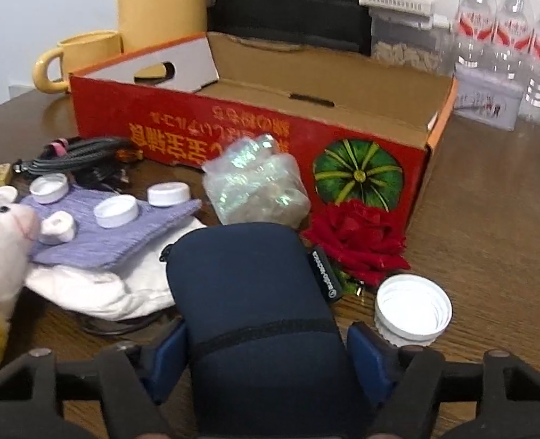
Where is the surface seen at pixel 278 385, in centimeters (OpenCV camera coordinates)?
(0.3, 5.2, 11.8)

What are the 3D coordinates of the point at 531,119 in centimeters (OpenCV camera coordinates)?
(42.5, -16.7, 53.0)

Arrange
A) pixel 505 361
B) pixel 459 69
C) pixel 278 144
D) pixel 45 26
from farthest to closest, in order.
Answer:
pixel 45 26
pixel 459 69
pixel 278 144
pixel 505 361

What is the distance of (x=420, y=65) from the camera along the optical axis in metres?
0.494

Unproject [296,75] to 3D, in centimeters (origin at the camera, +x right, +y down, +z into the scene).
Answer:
(3.2, -17.6, 46.0)

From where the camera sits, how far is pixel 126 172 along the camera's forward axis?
31.5cm

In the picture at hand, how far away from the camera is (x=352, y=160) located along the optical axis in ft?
0.773

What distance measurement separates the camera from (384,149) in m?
0.222

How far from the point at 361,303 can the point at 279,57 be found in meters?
0.354

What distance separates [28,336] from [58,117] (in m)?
0.345

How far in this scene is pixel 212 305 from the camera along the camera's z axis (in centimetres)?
13.7

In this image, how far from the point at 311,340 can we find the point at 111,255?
109 mm

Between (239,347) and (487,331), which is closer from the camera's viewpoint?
(239,347)

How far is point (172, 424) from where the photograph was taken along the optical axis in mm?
148

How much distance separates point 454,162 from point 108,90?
336mm

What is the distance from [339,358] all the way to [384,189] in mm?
133

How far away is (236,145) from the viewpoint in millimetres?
236

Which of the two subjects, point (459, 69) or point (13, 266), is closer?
point (13, 266)

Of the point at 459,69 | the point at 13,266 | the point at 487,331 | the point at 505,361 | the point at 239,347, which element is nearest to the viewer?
the point at 505,361

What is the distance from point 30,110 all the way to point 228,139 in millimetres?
372

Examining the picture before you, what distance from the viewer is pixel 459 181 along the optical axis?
1.109ft

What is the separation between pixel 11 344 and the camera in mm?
171

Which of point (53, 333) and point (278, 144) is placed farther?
point (278, 144)
